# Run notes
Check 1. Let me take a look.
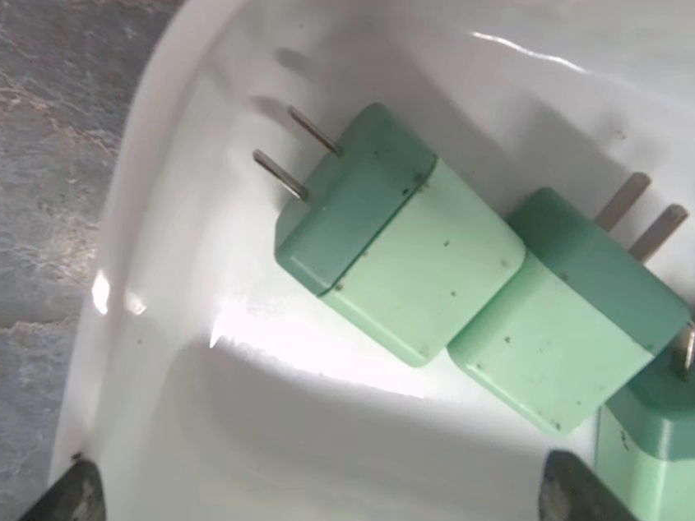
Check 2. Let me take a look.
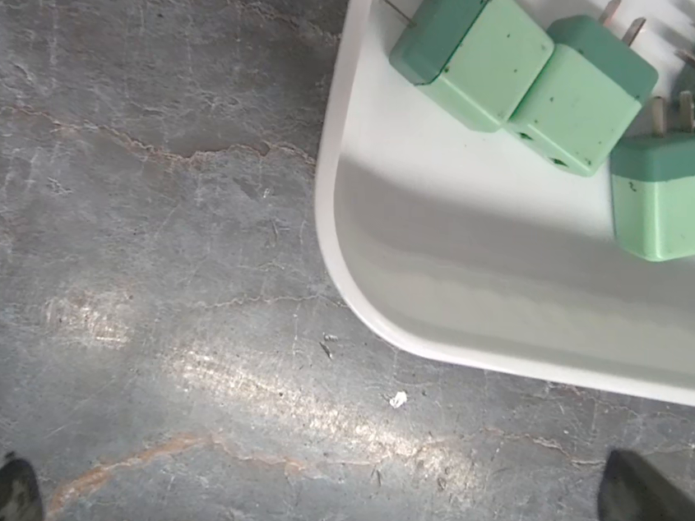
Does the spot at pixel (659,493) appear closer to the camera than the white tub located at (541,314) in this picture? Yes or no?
yes
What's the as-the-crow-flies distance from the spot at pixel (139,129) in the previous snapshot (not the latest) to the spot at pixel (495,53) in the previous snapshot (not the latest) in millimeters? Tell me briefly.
Approximately 96mm.
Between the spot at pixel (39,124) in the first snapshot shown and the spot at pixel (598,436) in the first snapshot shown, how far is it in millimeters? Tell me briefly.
182mm
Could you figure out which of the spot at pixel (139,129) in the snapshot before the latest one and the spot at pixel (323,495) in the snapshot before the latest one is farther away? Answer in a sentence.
The spot at pixel (323,495) in the snapshot before the latest one is more distant.
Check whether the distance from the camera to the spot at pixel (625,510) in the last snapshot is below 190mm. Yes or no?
yes
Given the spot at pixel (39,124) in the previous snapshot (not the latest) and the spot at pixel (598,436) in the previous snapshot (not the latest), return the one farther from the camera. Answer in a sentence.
The spot at pixel (598,436) in the previous snapshot (not the latest) is more distant.
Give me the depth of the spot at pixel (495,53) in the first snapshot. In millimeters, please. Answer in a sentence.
That's 136mm.
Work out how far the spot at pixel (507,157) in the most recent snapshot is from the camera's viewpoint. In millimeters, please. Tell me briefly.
Close to 236mm.
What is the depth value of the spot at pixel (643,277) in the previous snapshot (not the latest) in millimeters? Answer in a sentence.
The depth is 132mm.
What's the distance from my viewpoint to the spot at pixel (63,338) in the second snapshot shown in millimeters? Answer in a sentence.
The depth is 220mm.
